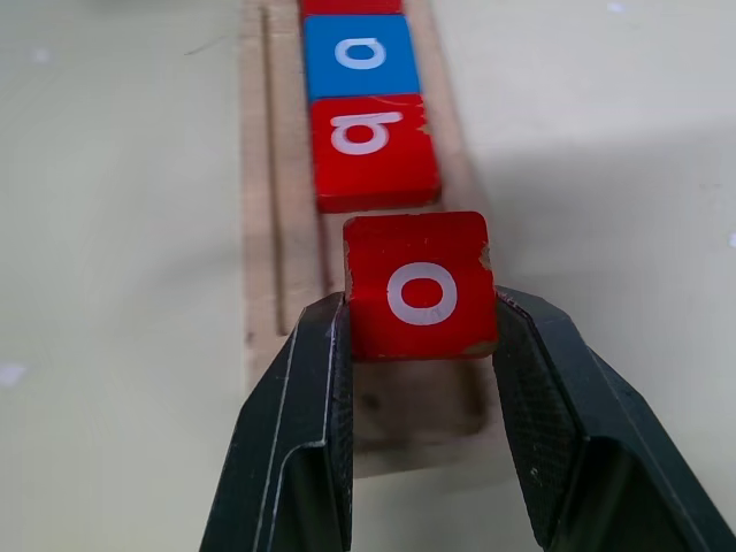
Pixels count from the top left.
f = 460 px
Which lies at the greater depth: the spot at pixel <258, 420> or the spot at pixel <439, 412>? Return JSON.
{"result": "spot at pixel <439, 412>"}
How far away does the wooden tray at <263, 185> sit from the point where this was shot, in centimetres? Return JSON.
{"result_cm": 11.3}
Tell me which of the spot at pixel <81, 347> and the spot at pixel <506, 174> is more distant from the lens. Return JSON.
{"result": "spot at pixel <506, 174>"}
